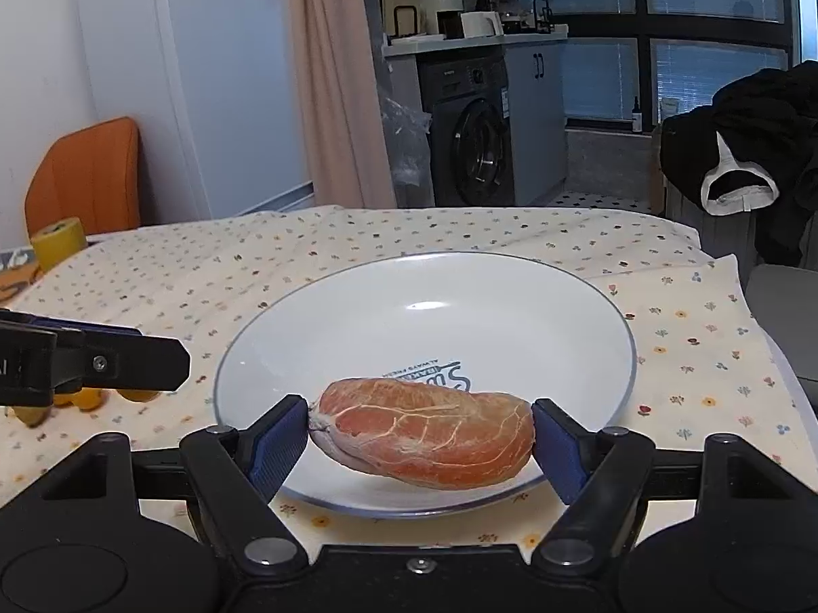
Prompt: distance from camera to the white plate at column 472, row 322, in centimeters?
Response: 30.4 centimeters.

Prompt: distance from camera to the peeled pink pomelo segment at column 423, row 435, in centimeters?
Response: 12.6 centimeters.

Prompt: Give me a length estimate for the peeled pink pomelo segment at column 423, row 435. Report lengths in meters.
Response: 0.060 meters.

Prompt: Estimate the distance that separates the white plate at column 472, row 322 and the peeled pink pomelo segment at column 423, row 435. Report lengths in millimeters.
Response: 181 millimeters.

